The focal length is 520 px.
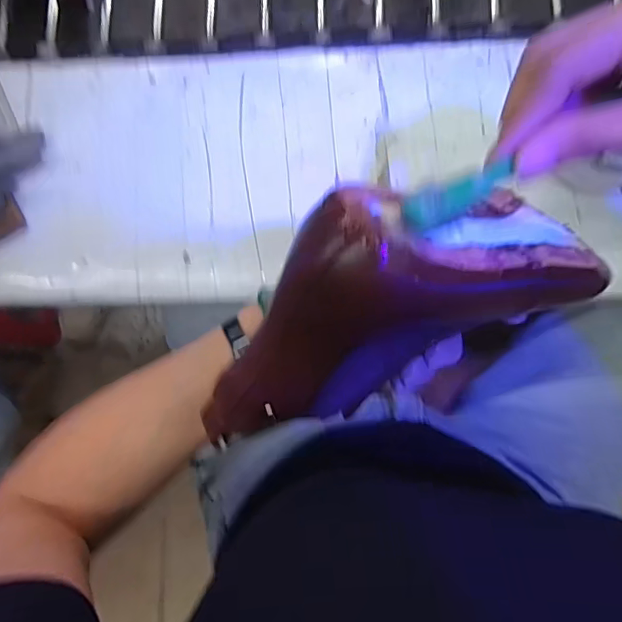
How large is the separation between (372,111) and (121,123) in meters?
0.237

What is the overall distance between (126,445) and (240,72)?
339 mm

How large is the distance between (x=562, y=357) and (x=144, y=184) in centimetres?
43.5

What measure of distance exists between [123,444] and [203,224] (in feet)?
0.708

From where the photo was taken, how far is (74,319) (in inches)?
48.21

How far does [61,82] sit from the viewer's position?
0.453 m

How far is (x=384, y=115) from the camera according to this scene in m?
0.463

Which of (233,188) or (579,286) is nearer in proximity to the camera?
(579,286)

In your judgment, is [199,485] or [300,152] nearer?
[300,152]

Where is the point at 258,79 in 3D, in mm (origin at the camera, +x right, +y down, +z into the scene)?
(-50, -220, 460)

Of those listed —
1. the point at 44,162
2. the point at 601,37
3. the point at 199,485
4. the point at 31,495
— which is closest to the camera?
the point at 601,37

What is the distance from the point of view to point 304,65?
0.461 metres

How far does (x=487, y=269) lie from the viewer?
9.13 inches

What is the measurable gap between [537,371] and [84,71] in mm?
532

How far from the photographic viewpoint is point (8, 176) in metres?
0.440

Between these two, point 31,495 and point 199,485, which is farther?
point 199,485

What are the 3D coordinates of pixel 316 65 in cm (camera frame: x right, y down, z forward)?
(0.4, -23.3, 46.1)

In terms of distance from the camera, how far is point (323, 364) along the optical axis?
9.79 inches

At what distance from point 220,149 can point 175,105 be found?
0.063m

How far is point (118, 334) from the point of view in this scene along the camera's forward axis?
1174 mm

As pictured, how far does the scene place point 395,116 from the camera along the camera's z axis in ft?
1.517

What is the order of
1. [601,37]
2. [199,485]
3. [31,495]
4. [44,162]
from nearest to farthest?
1. [601,37]
2. [31,495]
3. [44,162]
4. [199,485]

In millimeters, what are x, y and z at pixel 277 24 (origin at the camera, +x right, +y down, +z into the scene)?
(-47, -397, 662)
